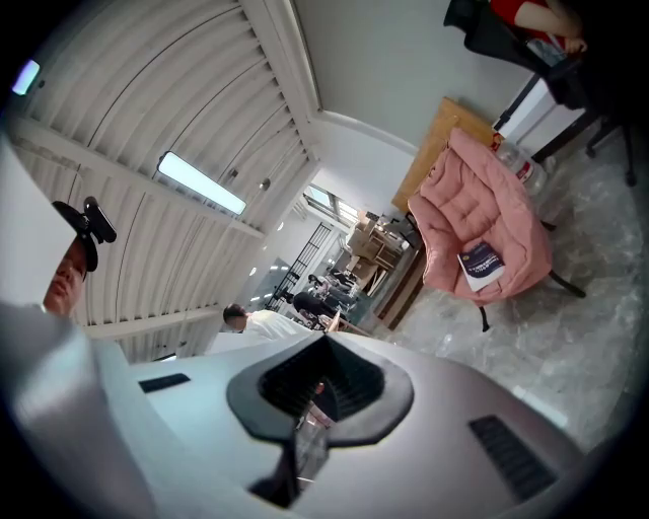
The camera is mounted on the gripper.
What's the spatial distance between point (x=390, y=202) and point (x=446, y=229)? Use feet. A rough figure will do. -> 6
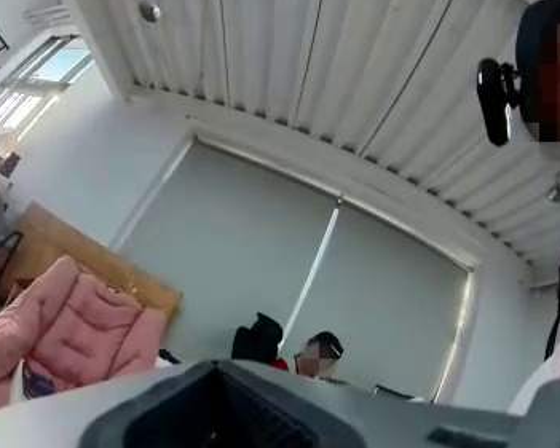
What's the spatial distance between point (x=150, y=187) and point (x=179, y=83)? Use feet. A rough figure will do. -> 4
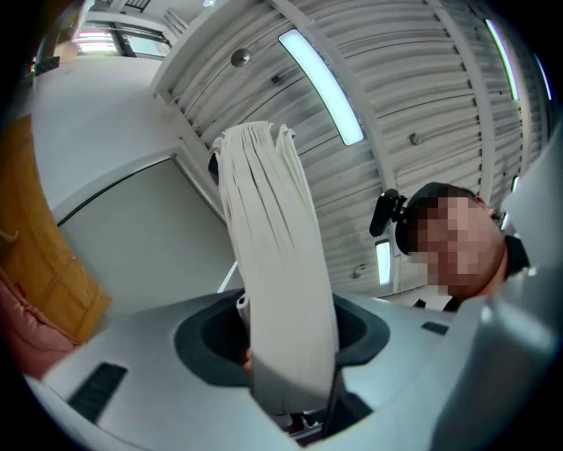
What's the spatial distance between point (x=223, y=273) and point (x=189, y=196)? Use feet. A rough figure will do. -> 3
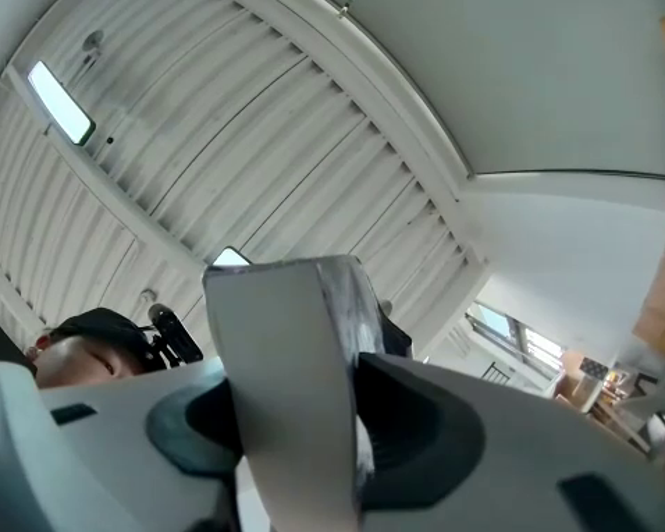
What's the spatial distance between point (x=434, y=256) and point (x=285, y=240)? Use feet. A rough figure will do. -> 5
